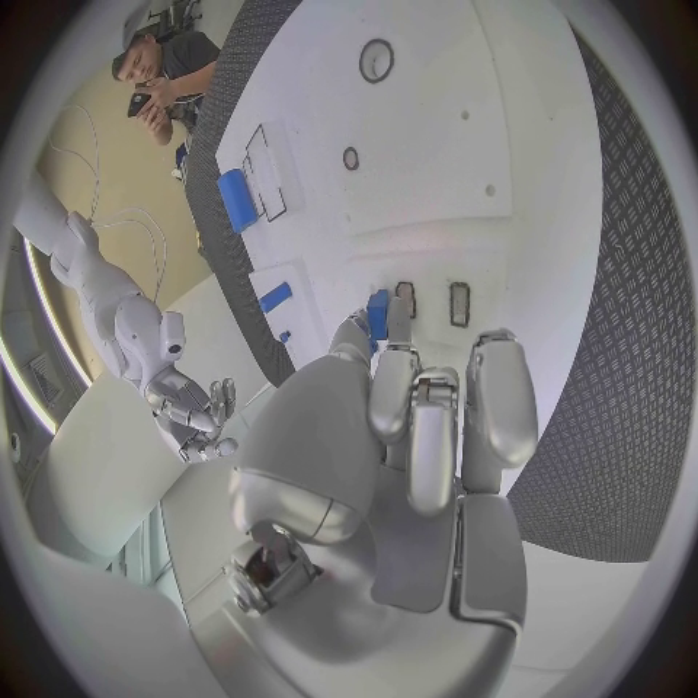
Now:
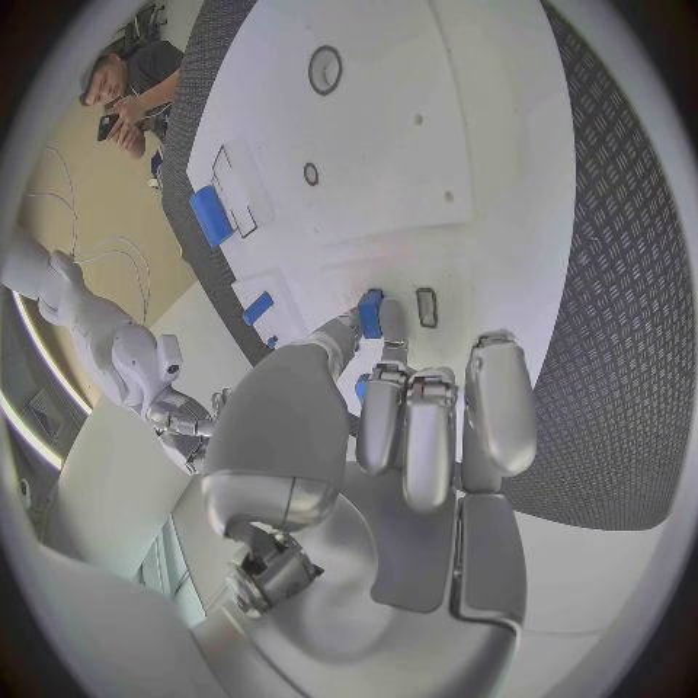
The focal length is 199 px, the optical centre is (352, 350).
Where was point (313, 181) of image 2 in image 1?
[352, 166]
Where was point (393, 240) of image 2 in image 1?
[430, 232]
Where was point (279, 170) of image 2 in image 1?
[317, 155]
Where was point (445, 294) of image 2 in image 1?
[480, 291]
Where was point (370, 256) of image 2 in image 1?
[404, 247]
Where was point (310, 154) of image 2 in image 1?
[352, 139]
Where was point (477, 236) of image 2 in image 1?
[514, 233]
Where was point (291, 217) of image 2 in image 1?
[323, 203]
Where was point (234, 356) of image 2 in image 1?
[241, 356]
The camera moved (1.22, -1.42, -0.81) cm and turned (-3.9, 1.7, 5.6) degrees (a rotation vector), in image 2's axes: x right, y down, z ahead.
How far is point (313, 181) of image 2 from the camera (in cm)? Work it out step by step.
Same point in image 1: (352, 166)
Lens distortion: too large to triangulate
Depth by eye: about 10.7 cm
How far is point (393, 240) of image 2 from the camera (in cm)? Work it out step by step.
Same point in image 1: (430, 232)
Lens distortion: too large to triangulate
Depth by eye: about 10.4 cm
